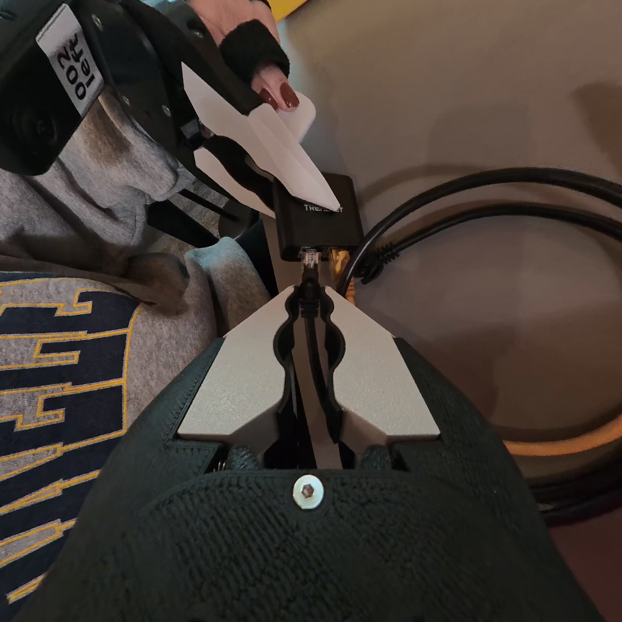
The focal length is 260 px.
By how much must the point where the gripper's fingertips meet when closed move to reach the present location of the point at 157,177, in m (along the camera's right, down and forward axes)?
(-0.154, -0.121, 0.108)

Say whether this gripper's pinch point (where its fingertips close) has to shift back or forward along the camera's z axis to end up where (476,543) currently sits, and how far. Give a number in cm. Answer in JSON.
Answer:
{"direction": "back", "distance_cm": 11.0}

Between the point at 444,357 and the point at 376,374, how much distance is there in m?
0.08

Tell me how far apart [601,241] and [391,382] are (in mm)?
125

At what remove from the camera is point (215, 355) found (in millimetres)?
88

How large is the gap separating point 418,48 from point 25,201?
36.7 cm

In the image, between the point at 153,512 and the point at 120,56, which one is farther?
the point at 120,56

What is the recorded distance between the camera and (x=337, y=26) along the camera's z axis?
0.694 ft

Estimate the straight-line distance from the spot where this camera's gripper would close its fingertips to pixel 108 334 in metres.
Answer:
0.17

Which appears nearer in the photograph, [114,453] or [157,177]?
[114,453]

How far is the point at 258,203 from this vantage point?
0.18 metres

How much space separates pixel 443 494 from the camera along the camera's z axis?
50 mm

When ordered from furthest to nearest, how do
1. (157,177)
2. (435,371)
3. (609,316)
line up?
(157,177) > (609,316) > (435,371)

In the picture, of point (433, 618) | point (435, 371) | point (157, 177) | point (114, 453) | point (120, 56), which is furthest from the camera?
point (157, 177)

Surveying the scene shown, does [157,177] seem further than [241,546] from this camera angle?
Yes

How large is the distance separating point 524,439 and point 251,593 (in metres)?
0.14

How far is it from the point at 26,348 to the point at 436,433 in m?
0.26

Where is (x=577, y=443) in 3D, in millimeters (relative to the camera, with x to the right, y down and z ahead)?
(113, 56, 111)

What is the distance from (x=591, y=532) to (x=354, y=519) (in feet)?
0.45

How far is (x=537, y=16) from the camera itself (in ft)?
0.46

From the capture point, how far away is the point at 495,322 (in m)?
0.13

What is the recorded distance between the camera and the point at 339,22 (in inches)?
8.27

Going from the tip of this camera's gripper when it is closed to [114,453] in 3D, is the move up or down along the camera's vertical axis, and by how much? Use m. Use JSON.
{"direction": "down", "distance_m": 0.047}

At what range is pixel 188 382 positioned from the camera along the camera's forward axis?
0.08 meters

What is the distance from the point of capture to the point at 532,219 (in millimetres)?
131

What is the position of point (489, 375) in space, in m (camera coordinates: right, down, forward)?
(0.091, 0.033, 0.133)

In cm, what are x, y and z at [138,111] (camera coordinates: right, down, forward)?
(-11.2, -12.9, 16.9)
